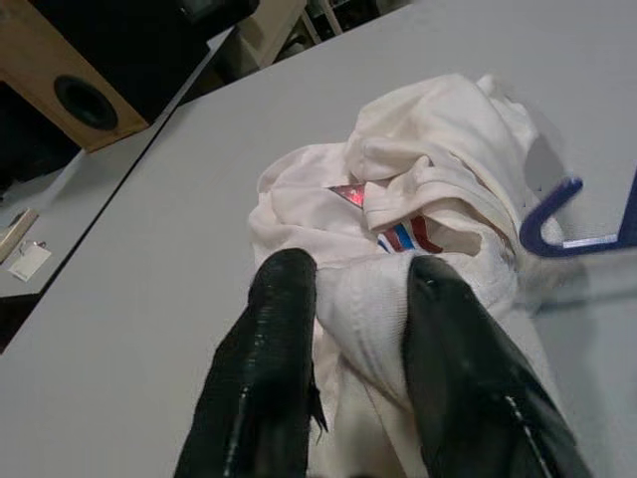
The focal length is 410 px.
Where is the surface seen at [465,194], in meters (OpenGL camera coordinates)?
(0.067, 0.021, -0.189)

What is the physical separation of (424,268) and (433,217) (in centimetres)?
12.4

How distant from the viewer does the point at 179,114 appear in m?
0.740

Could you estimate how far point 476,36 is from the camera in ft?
1.346

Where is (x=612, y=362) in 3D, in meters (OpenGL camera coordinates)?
(0.129, -0.055, -0.179)

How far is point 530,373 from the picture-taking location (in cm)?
6.2

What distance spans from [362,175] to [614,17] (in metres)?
0.248

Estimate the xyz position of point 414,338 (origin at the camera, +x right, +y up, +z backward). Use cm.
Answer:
(1.7, -1.9, -7.7)

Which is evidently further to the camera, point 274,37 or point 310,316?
point 274,37

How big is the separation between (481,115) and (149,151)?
0.601 meters

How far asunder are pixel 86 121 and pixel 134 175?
257mm

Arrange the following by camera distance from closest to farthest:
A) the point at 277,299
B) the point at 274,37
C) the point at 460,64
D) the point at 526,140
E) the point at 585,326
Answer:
the point at 277,299 → the point at 585,326 → the point at 526,140 → the point at 460,64 → the point at 274,37

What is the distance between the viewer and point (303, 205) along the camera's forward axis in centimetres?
26.8

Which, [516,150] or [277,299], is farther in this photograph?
[516,150]

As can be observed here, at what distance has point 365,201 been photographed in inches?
9.70

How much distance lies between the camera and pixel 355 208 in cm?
25.4

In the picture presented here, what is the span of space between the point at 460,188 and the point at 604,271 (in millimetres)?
87

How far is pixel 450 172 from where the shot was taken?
0.672ft

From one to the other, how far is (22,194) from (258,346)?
112.1 cm

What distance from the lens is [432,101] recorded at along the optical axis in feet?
0.859

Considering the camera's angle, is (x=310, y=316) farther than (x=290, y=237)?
No

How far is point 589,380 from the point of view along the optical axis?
0.587 ft

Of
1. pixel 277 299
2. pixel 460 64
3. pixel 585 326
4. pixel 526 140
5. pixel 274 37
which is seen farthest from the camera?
pixel 274 37
